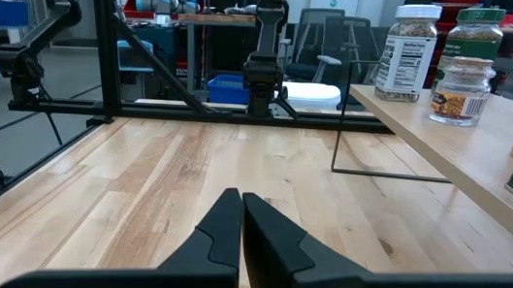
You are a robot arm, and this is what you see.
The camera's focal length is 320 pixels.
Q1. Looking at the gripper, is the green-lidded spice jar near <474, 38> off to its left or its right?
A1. The answer is right.

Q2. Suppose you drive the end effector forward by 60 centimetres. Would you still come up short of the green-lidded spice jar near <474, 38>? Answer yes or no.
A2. No

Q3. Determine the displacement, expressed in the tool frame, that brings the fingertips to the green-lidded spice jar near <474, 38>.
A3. Move 30.7 centimetres to the right, 5.1 centimetres up and 30.6 centimetres forward.

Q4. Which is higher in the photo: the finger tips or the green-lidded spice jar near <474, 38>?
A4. In the photo, the green-lidded spice jar near <474, 38> appears higher than the finger tips.

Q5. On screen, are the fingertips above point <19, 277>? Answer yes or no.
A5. Yes.

